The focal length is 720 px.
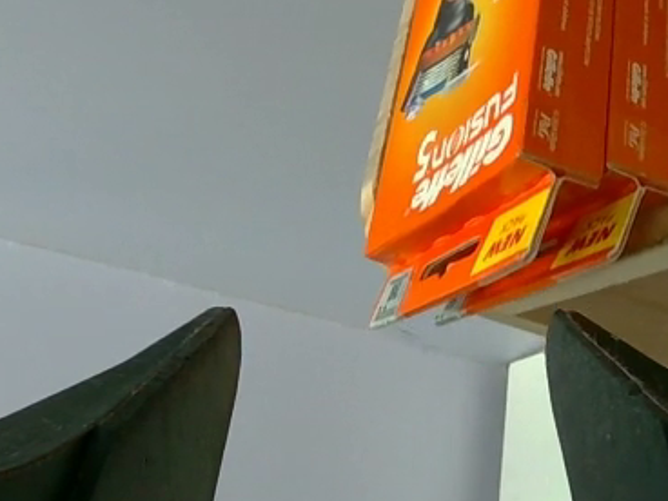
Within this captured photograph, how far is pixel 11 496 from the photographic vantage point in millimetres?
66

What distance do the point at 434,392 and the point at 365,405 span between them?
0.11 metres

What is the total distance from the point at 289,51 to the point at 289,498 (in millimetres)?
611

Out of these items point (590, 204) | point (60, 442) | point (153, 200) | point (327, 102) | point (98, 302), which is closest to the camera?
point (60, 442)

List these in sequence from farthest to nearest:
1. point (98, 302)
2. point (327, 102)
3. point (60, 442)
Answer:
point (98, 302) > point (327, 102) > point (60, 442)

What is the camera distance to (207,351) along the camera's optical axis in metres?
0.13

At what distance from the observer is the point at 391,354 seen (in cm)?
102.7

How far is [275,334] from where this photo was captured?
0.98m

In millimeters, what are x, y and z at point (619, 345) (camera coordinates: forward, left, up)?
(112, -46, -15)

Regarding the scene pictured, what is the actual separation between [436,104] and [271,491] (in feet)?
2.52

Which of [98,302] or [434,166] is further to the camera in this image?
[98,302]

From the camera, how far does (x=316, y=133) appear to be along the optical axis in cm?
59.0

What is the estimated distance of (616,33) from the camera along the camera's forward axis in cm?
18.9

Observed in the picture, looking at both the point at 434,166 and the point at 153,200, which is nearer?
the point at 434,166

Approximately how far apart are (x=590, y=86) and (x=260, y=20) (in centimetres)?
34.4

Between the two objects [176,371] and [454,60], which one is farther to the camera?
[454,60]

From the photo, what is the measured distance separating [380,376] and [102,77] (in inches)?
23.26

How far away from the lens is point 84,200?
0.79 m

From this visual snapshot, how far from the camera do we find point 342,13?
1.495ft

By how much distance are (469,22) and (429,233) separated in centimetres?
7.2

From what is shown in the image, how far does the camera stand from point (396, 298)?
0.777 ft

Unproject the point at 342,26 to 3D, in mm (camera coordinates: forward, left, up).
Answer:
(466, -6, 148)

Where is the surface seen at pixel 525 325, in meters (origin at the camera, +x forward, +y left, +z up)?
(0.282, -0.077, -0.030)
